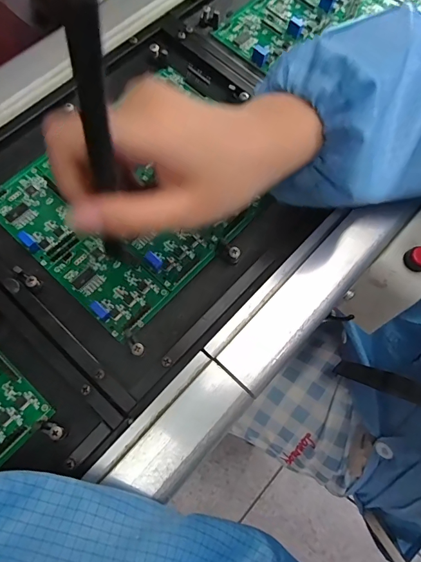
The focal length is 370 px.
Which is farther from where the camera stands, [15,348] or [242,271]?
[242,271]

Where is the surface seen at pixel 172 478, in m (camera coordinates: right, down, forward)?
(-0.024, 0.120, 0.219)

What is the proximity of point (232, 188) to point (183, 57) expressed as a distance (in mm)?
224

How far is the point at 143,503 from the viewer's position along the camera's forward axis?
0.202 m

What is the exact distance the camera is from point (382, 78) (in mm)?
190

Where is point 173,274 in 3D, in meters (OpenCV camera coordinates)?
(-0.028, -0.004, 0.273)

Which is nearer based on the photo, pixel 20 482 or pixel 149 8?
pixel 20 482

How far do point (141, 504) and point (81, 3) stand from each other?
0.414 m

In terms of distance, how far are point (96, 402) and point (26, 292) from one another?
90mm

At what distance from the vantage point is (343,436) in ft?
1.497

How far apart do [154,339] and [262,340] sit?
0.707 feet

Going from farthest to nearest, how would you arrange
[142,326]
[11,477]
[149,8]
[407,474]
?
[407,474], [149,8], [142,326], [11,477]

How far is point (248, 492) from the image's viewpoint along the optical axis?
904 millimetres

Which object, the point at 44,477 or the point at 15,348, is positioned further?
the point at 15,348

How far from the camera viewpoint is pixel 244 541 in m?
0.214

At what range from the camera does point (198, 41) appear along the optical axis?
341mm

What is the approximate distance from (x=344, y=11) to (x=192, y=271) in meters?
0.317

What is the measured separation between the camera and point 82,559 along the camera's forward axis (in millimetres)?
169

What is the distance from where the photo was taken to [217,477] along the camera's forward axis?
90.2 cm

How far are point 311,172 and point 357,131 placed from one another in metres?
0.038

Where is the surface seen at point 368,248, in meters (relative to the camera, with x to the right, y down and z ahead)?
(0.119, -0.024, 0.287)

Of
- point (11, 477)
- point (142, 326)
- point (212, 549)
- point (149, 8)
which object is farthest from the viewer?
point (149, 8)

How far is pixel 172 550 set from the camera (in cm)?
18.5
